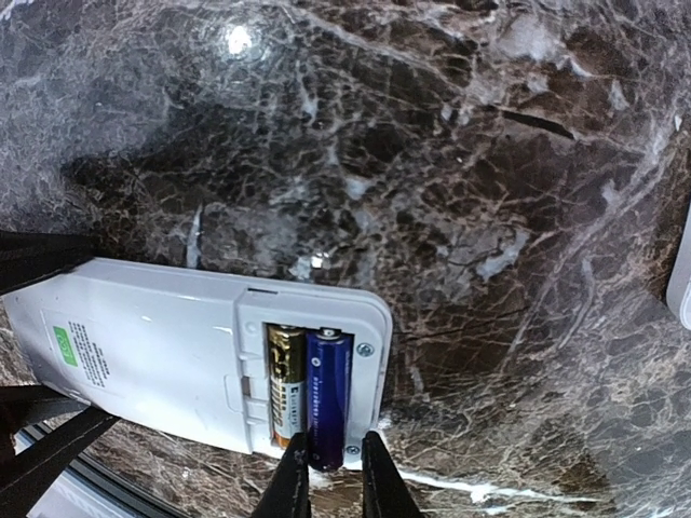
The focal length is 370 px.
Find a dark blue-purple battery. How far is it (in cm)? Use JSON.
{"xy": [329, 348], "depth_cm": 8.2}
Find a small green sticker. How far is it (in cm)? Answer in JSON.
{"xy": [63, 340], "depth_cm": 9.7}
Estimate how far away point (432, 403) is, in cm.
9.9
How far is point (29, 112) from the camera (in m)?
0.09
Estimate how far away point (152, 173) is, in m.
0.09
